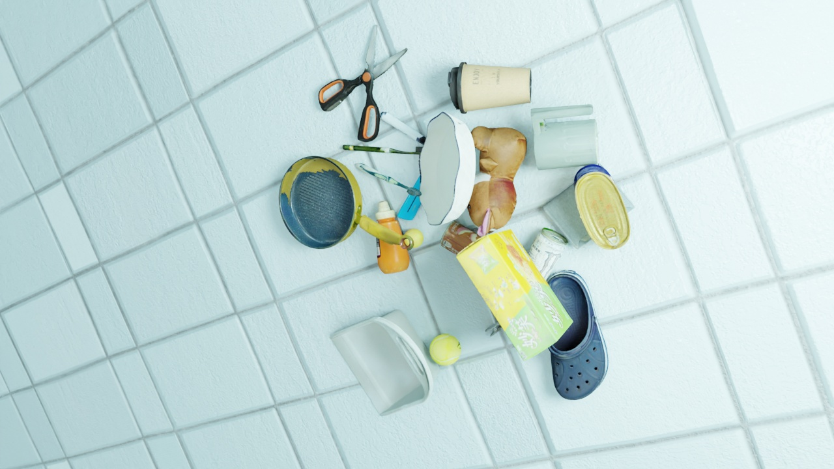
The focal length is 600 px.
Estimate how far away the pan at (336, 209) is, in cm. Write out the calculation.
Edge pixels: (302, 158), (408, 250)
Actual size across the line of sight: about 28.8 cm
Size in the image = sqrt((408 - 302)^2 + (250 - 158)^2) = 140 px
Depth = focal length * actual size / size in the image = 600 * 28.8 / 140 = 123.4 cm
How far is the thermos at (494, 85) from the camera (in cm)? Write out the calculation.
Edge pixels: (447, 84), (531, 84)
Actual size across the line of sight: about 15.0 cm
Size in the image = 531 - 447 = 84 px
Depth = focal length * actual size / size in the image = 600 * 15.0 / 84 = 107.1 cm
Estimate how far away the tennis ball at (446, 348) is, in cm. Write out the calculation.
Edge pixels: (428, 349), (461, 349)
Actual size across the line of sight: about 6.8 cm
Size in the image = 461 - 428 = 33 px
Depth = focal length * actual size / size in the image = 600 * 6.8 / 33 = 123.6 cm
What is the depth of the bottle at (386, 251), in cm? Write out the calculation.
Edge pixels: (386, 201), (392, 273)
Actual size across the line of sight: about 15.1 cm
Size in the image = sqrt((392 - 386)^2 + (273 - 201)^2) = 72 px
Depth = focal length * actual size / size in the image = 600 * 15.1 / 72 = 125.8 cm
